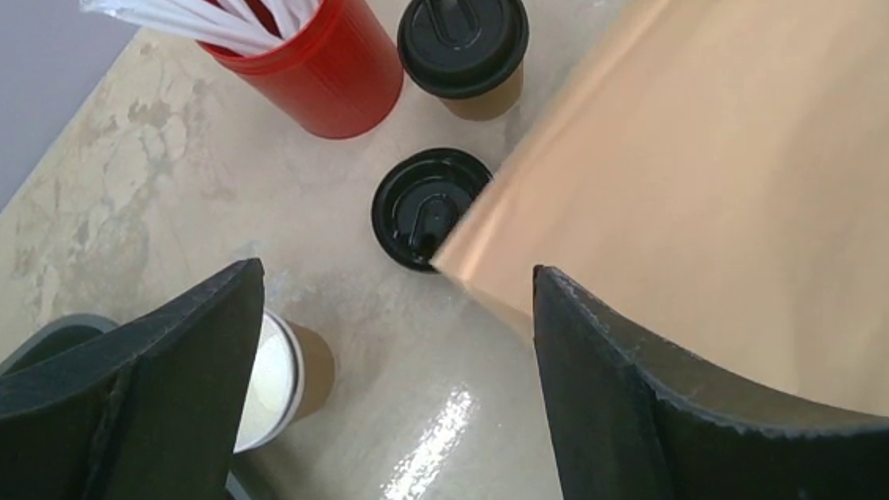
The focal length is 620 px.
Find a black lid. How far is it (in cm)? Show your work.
Pixel: (427, 190)
Endpoints: (389, 252), (455, 150)
Span in pixels = sqrt((455 - 389)**2 + (252 - 150)**2) = 121 px
Physical span ~ 8.9 cm
Distance from the camera = focal length * physical span / span in pixels = 620 * 8.9 / 121 = 45.6 cm
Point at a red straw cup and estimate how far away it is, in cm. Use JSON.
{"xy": [333, 76], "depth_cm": 42.1}
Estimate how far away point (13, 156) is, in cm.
57.2
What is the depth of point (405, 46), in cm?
40.7
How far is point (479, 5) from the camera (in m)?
0.396
